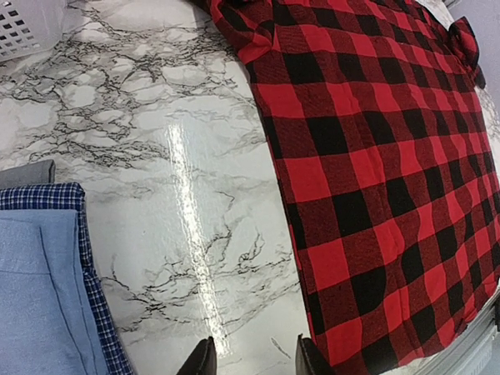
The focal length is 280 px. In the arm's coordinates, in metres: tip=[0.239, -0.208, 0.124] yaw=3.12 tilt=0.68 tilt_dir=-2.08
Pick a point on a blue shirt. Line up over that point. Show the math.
Blue shirt: at (23, 317)
Spot straight below the gripper: (201, 300)
Error right in the image ≈ -0.109 m
Error up in the image ≈ 0.000 m
Image right, in the arm's axes = (cos(yaw), sin(yaw)) = (cos(3.12), sin(3.12)) = (-1.000, 0.022)
Image up, in the arm's axes = (-sin(yaw), cos(yaw)) = (-0.022, -1.000)
Move = error right × image right + error up × image up = -0.109 × (-1.000, 0.022) + 0.000 × (-0.022, -1.000) = (0.109, -0.002) m
Goal = tip + move = (0.239, -0.208) + (0.109, -0.002) = (0.348, -0.210) m
Distance to move = √(0.109² + (-0.002)²) = 0.109 m
Lined up to begin with (within 0.02 m)? 0.109 ≥ 0.02, so no
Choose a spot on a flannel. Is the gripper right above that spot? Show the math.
Flannel: at (373, 167)
Spot straight below the gripper: (201, 300)
Error right in the image ≈ 0.176 m
Error up in the image ≈ 0.120 m
Image right, in the arm's axes = (cos(yaw), sin(yaw)) = (cos(3.12), sin(3.12)) = (-1.000, 0.022)
Image up, in the arm's axes = (-sin(yaw), cos(yaw)) = (-0.022, -1.000)
Move = error right × image right + error up × image up = 0.176 × (-1.000, 0.022) + 0.120 × (-0.022, -1.000) = (-0.179, -0.116) m
Goal = tip + move = (0.239, -0.208) + (-0.179, -0.116) = (0.060, -0.324) m
Distance to move = √((-0.179)² + (-0.116)²) = 0.213 m
Lined up (within 0.02 m)? 0.213 ≥ 0.02, so no
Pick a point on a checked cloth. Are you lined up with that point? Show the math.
Checked cloth: at (91, 284)
Spot straight below the gripper: (201, 300)
Error right in the image ≈ -0.076 m
Error up in the image ≈ 0.015 m
Image right, in the arm's axes = (cos(yaw), sin(yaw)) = (cos(3.12), sin(3.12)) = (-1.000, 0.022)
Image up, in the arm's axes = (-sin(yaw), cos(yaw)) = (-0.022, -1.000)
Move = error right × image right + error up × image up = -0.076 × (-1.000, 0.022) + 0.015 × (-0.022, -1.000) = (0.076, -0.017) m
Goal = tip + move = (0.239, -0.208) + (0.076, -0.017) = (0.315, -0.225) m
Distance to move = √(0.076² + (-0.017)²) = 0.078 m
Lined up (within 0.02 m)? 0.078 ≥ 0.02, so no
